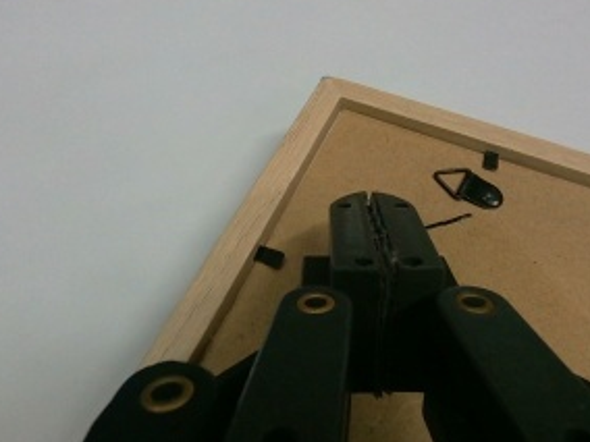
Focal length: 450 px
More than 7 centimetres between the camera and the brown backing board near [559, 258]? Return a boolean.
True
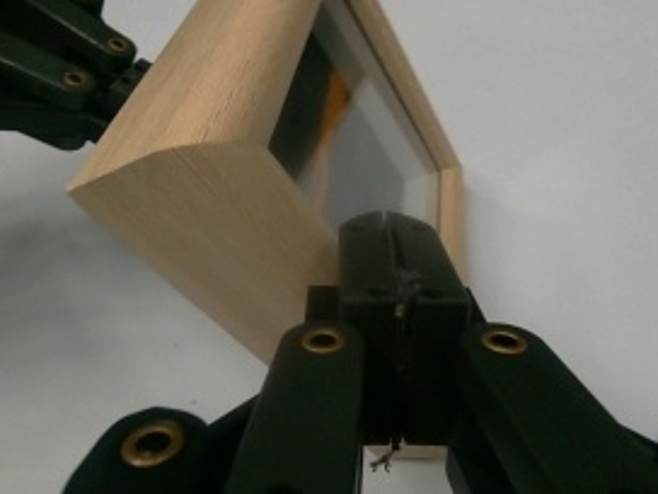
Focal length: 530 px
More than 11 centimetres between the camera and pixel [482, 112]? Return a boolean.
True
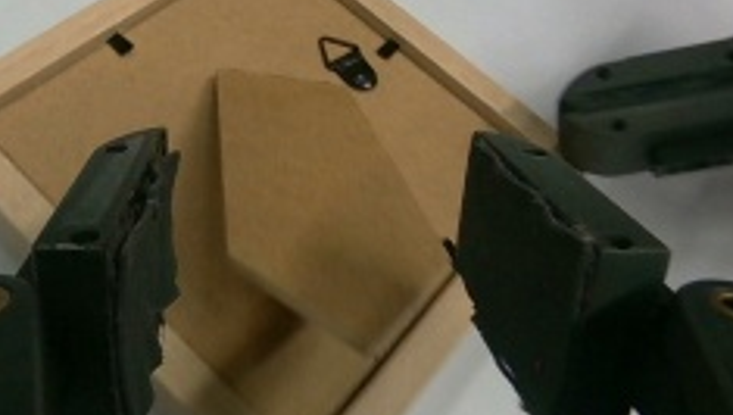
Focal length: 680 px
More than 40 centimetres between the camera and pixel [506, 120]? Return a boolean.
False
